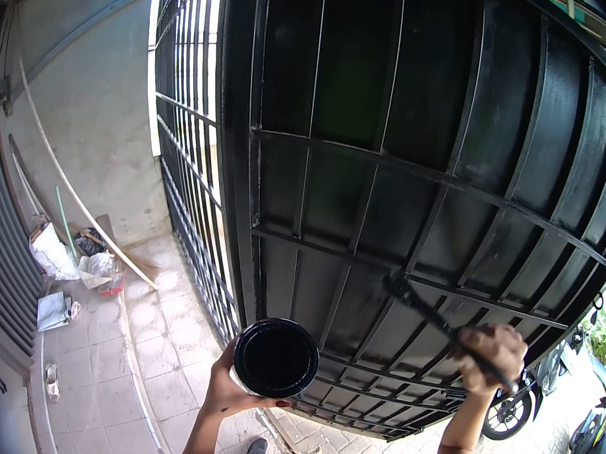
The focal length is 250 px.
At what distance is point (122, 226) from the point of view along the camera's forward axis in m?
1.864

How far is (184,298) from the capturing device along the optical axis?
1616mm

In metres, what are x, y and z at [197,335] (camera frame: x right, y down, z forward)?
(-0.693, 0.713, 1.408)

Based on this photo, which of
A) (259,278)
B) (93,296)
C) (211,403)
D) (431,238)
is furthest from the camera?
(93,296)

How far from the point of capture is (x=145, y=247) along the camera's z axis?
2.034 metres

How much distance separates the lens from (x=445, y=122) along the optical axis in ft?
0.951

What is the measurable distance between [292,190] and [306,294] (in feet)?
0.917

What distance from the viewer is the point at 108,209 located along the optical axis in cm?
171.4

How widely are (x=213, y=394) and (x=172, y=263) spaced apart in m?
1.947

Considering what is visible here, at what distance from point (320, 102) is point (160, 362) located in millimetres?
1584

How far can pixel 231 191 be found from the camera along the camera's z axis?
474 millimetres

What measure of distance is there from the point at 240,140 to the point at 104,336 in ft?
5.041

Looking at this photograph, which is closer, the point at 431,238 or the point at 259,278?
the point at 431,238

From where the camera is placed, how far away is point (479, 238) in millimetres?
362

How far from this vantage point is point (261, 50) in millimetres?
317

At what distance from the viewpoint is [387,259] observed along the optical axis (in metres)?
0.460

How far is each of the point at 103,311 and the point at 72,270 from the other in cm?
52.6

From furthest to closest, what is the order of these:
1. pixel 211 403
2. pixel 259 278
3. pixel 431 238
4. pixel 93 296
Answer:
pixel 93 296 > pixel 259 278 > pixel 431 238 > pixel 211 403

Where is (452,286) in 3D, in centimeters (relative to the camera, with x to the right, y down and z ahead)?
(29.9, 11.7, 41.8)

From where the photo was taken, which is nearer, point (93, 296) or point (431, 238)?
point (431, 238)

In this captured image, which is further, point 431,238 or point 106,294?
point 106,294

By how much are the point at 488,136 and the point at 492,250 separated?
0.209 m

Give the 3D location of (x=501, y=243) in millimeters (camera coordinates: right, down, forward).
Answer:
(362, 27, 341)
